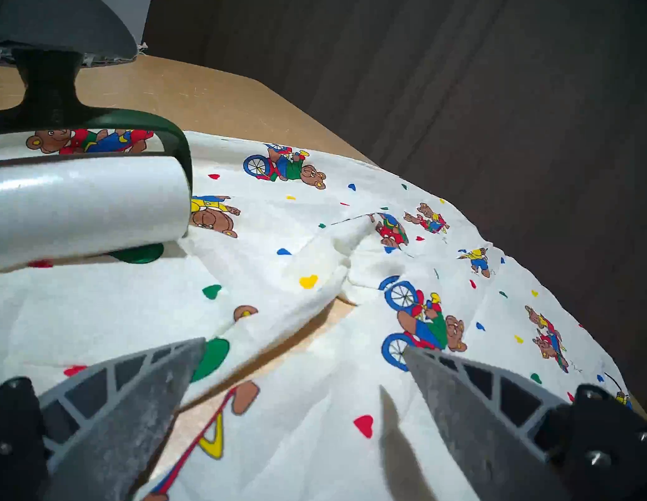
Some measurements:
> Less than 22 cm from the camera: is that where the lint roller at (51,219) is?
yep
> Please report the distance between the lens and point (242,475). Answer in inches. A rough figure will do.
3 in
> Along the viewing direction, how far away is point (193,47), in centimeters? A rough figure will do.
194 cm
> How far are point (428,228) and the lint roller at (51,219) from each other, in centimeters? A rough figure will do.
31 cm
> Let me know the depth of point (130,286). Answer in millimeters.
120 mm
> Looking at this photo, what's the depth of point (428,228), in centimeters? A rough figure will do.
32 cm
